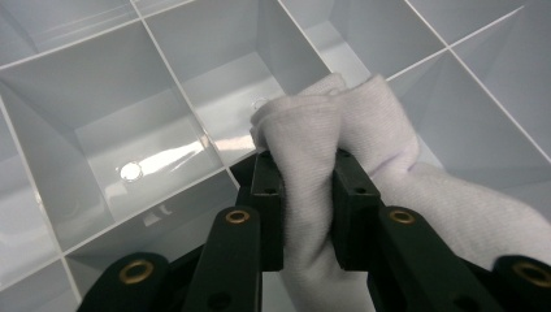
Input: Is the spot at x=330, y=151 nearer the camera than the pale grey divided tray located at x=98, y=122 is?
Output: yes
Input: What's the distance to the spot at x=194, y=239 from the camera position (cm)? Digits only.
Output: 20.4
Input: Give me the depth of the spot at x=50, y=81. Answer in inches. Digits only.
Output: 7.2
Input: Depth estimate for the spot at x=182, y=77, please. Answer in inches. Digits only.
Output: 9.8
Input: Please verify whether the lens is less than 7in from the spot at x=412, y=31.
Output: no
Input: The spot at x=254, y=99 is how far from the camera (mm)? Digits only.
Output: 260
